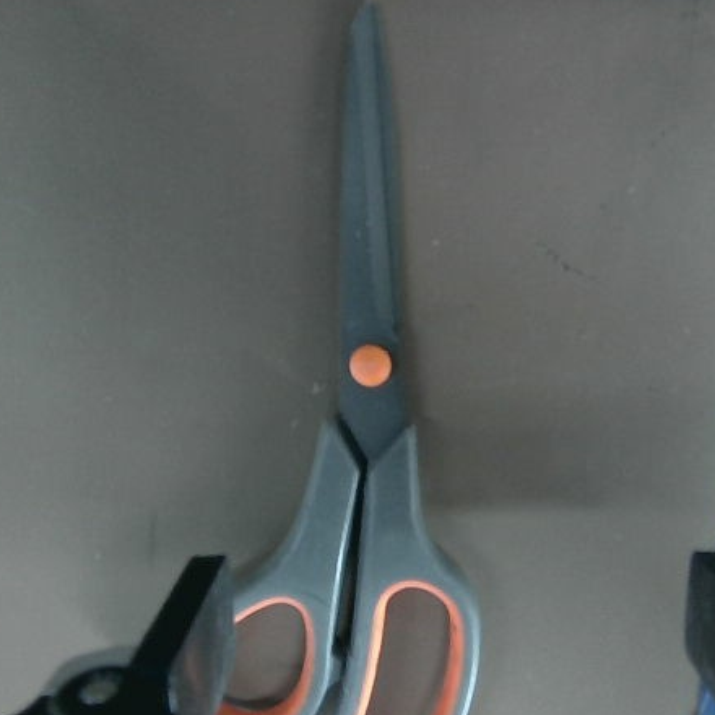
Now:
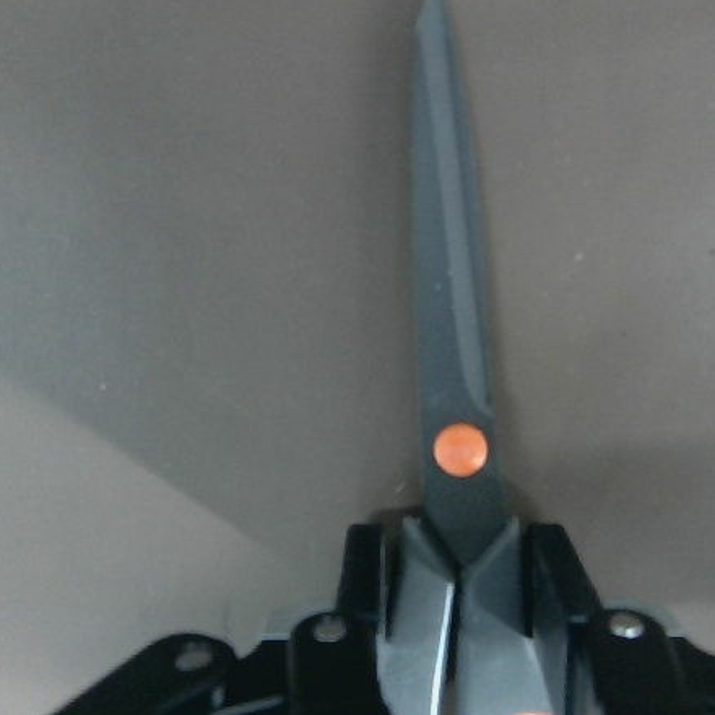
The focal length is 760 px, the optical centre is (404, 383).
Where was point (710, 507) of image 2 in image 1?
[536, 444]
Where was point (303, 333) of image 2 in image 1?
[219, 294]
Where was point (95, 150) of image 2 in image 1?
[56, 140]
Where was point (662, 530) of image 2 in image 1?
[498, 461]
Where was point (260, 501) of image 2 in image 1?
[182, 427]
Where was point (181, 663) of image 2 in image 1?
on the gripper
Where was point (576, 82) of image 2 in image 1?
[435, 108]
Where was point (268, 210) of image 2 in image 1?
[194, 195]
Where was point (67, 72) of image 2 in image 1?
[36, 77]
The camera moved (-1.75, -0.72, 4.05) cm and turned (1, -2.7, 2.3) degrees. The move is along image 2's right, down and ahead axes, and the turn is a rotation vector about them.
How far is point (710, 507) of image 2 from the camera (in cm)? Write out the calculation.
Match in image 1: (536, 444)
Lens distortion: small
Without the rotation = (536, 444) rotated by (-1, 2.7, -2.3) degrees = (576, 452)
Parallax in x = 576 - 710 = -134 px
Pixels from centre = 576 - 404 = 172 px
Depth = (focal length * move right - pixels from centre * move ahead) / parallax = (760 * (-1.75) - 172 * 4.05) / (-134) = (-1330 - 696.6) / (-134) = -2026.6 / (-134) = 15.1 cm
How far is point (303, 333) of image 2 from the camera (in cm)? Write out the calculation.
Match in image 1: (219, 294)
Lens distortion: small
Without the rotation = (219, 294) rotated by (-1, 2.7, -2.3) degrees = (254, 315)
Parallax in x = 254 - 303 = -49 px
Pixels from centre = 254 - 404 = -150 px
Depth = (focal length * move right - pixels from centre * move ahead) / parallax = (760 * (-1.75) - (-150) * 4.05) / (-49) = (-1330 - (-607.5)) / (-49) = -722.5 / (-49) = 14.7 cm
